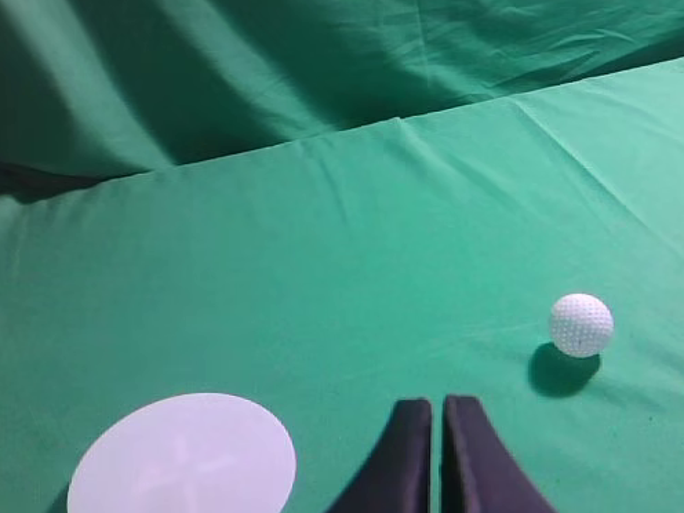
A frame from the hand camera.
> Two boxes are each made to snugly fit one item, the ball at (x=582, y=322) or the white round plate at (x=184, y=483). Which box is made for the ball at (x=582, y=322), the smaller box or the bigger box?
the smaller box
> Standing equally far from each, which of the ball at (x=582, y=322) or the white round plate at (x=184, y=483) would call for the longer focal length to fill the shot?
the ball
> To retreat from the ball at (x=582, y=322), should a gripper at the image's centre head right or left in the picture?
left
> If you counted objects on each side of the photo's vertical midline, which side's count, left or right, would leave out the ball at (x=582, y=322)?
left
